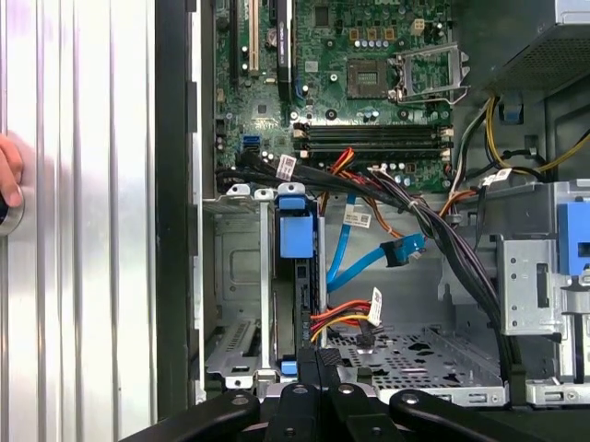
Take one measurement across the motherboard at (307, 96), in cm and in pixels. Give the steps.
True span ~ 22.1 cm
Edge pixels: (216, 96), (432, 96)
Span in the image = 432 - 216 = 216 px
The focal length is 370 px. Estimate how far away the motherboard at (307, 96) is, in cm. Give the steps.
Distance = focal length * true span / span in the image = 370 * 22.1 / 216 = 37.9 cm
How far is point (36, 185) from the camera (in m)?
0.392
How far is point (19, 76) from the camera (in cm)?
39.3
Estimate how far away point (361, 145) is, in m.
0.368
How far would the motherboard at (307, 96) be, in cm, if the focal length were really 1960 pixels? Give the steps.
Distance = focal length * true span / span in the image = 1960 * 22.1 / 216 = 200.5 cm
